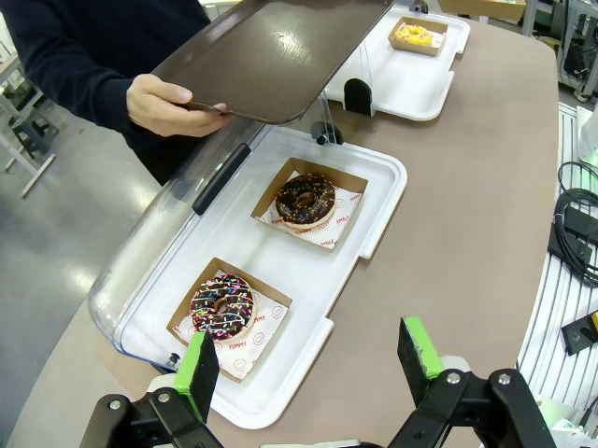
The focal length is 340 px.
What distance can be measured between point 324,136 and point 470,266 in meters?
0.307

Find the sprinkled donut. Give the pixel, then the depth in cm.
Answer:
(222, 307), 44.0 cm

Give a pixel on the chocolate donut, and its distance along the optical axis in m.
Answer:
[306, 198], 0.514 m

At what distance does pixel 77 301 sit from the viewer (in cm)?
165.0

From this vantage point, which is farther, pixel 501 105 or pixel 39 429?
pixel 39 429

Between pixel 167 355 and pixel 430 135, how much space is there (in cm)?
56.6

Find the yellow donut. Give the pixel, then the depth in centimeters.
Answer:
(413, 35), 68.9 centimeters

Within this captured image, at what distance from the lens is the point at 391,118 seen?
1.989 ft

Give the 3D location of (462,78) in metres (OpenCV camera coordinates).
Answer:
(0.360, -0.329, 0.633)

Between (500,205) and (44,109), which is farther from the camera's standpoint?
(44,109)

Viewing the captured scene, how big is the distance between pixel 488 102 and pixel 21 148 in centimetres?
398.9

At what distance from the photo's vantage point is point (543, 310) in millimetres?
509

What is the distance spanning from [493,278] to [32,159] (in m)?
3.692

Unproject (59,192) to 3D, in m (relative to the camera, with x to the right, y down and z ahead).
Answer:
(-1.874, -0.281, 2.170)

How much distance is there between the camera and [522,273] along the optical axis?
0.418m

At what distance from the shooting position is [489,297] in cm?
41.5

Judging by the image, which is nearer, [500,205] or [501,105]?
[500,205]

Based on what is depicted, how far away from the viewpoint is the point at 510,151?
1.712 feet

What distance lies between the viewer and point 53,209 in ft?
6.867

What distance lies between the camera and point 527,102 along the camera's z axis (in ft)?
1.877
